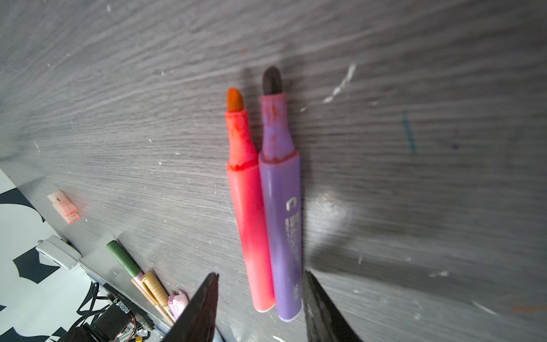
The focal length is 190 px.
To center the purple pen located at (281, 219) on the tool axis, the gripper moves 0.008m to the right and 0.040m up.
To center the pink-red pen located at (251, 213) on the tool axis, the gripper moves 0.003m to the left and 0.037m up.
The camera sees the purple pen located at (281, 219) at a depth of 0.073m.
